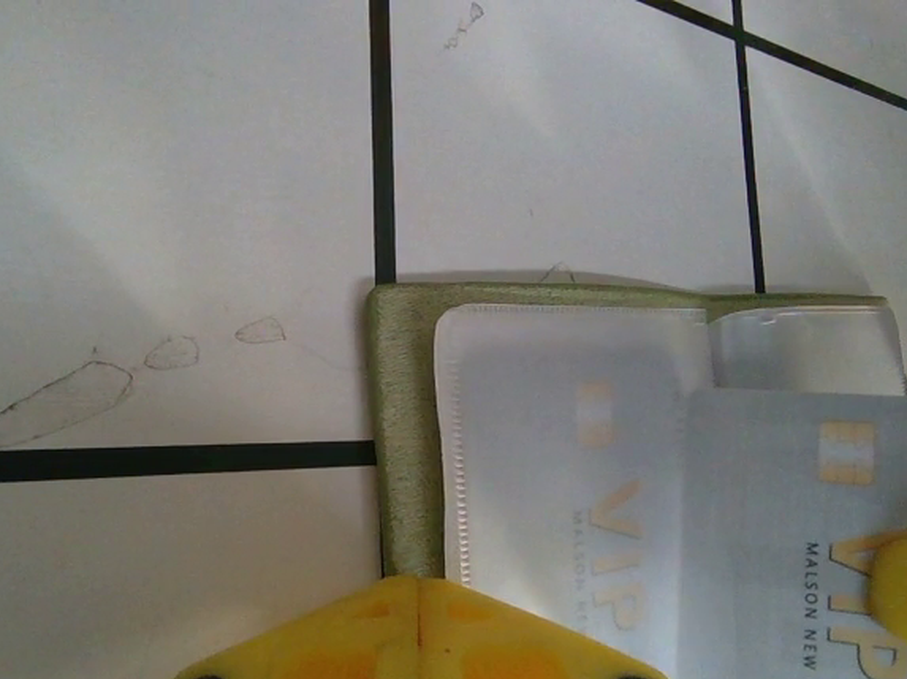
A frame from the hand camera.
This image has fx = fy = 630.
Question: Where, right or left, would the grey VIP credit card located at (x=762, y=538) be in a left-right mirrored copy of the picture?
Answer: Left.

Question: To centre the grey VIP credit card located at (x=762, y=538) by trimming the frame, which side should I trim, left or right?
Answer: Left.

